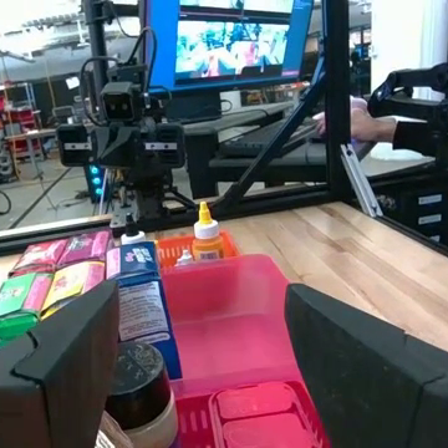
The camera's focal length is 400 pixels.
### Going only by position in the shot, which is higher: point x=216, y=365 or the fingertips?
The fingertips

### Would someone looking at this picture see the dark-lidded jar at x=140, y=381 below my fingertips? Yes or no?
Yes

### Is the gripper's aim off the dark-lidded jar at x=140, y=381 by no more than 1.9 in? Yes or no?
No

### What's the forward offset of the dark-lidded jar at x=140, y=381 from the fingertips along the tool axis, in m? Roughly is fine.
~0.04 m

